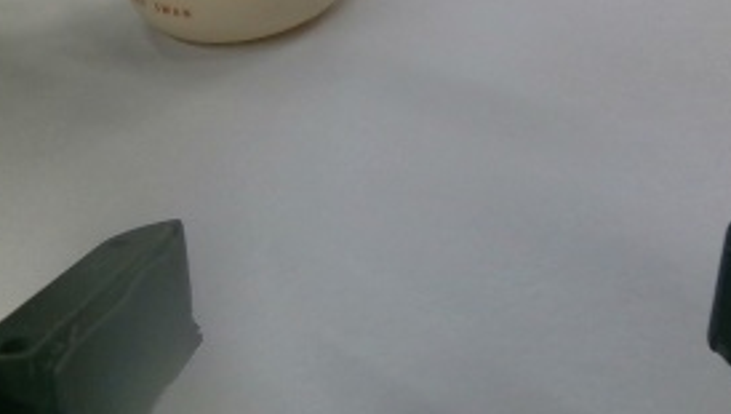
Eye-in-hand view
The point at 654,89 lies at roughly one hundred ninety-six millimetres from the camera.
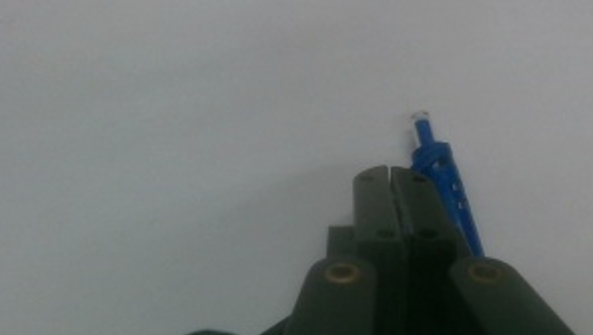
The point at 69,137 lies at roughly one hundred thirty millimetres from the camera.
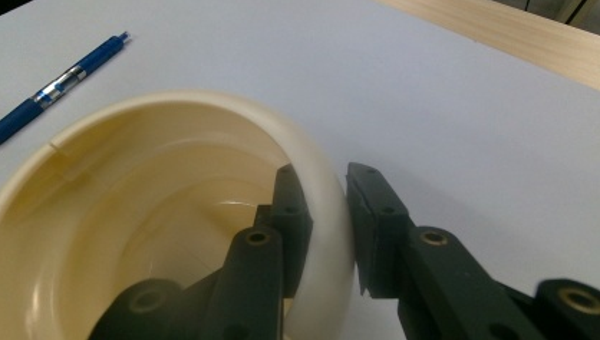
The point at 438,71 lies at roughly two hundred thirty-nine millimetres from the camera.
